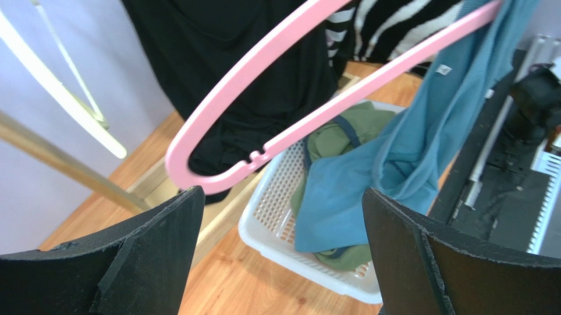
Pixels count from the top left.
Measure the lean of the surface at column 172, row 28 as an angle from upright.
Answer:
Approx. 11°.
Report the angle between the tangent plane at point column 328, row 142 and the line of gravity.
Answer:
Approx. 52°.
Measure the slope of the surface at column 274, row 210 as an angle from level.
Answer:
Approx. 74°.
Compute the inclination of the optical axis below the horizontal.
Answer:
Approx. 56°.
